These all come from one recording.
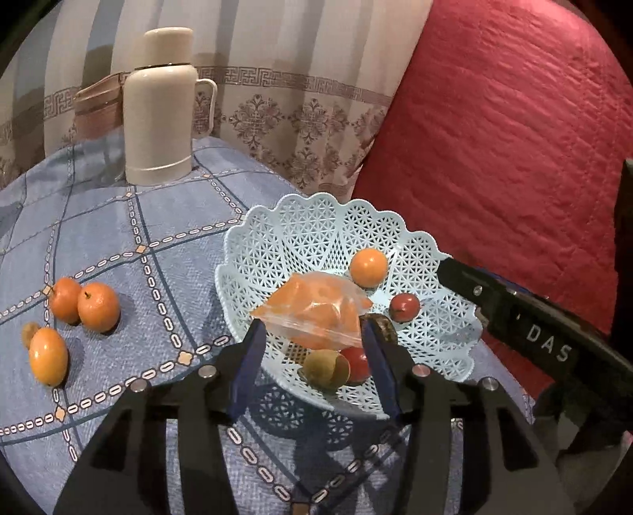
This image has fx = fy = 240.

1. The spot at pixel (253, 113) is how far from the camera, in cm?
approx. 50.5 cm
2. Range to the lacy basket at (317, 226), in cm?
approx. 25.4 cm
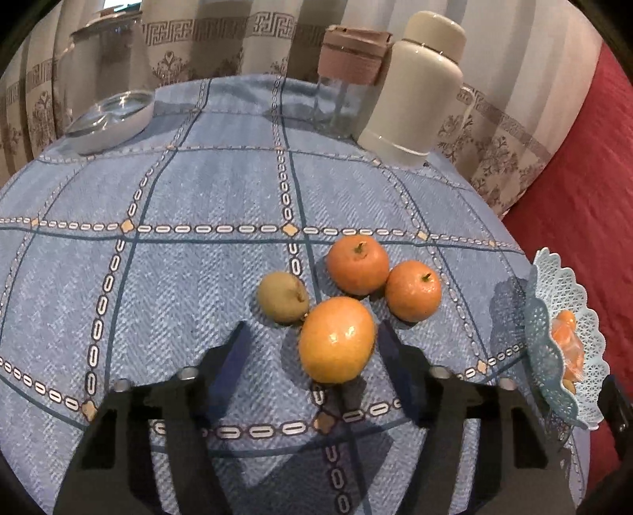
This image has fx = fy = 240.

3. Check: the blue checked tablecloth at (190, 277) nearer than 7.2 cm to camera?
no
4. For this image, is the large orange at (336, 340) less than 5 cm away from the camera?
no
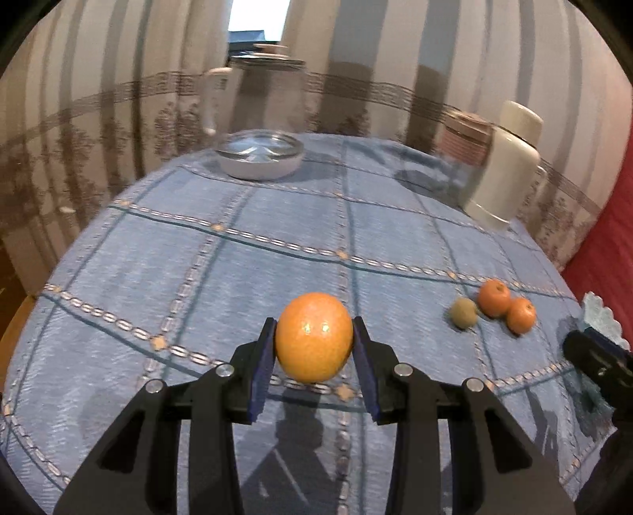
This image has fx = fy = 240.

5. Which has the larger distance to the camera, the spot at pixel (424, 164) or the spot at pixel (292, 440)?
the spot at pixel (424, 164)
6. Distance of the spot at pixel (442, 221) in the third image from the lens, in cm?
approx. 32.8 cm
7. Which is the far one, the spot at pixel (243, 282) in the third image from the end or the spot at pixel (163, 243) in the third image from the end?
the spot at pixel (163, 243) in the third image from the end
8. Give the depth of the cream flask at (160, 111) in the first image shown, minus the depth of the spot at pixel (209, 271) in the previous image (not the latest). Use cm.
9.6 cm
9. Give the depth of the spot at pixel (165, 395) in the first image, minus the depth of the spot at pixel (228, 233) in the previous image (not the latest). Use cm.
-10.2 cm
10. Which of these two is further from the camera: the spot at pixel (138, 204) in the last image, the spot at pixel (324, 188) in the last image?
the spot at pixel (324, 188) in the last image
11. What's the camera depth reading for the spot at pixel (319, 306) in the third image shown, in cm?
approx. 10.7 cm
